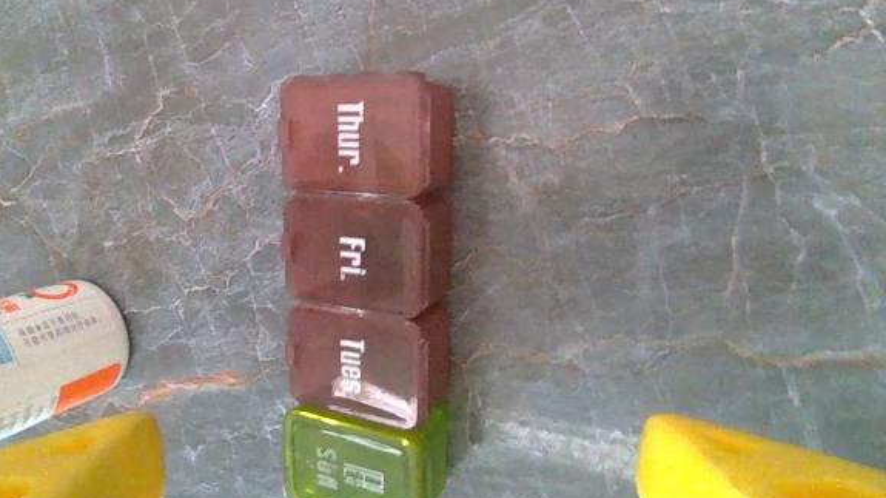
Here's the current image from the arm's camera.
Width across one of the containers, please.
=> 2.8 cm wide.
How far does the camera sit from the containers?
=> About 14.8 cm.
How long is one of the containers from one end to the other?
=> Somewhere around 4.2 cm.
